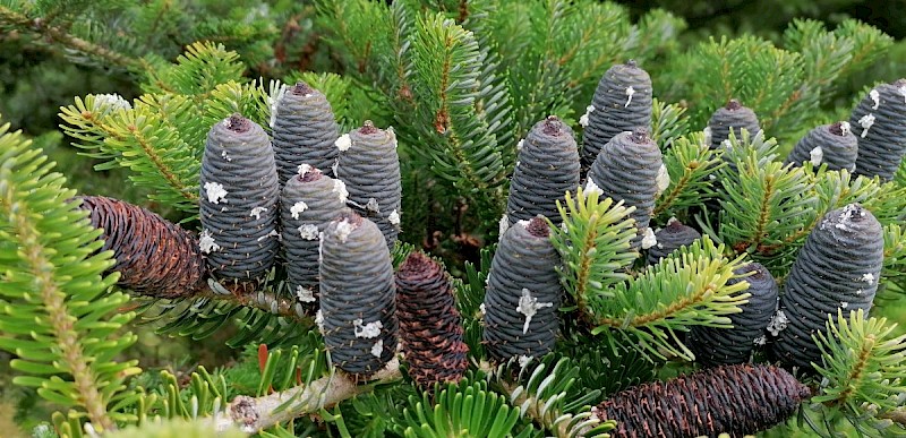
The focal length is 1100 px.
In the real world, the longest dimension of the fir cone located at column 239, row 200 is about 6 cm.
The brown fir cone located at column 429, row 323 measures 2 cm across.
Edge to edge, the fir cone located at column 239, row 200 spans 3 cm.
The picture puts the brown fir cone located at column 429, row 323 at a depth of 42 cm.
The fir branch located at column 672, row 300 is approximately 4 cm in width.
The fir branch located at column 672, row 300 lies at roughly 40 cm from the camera.
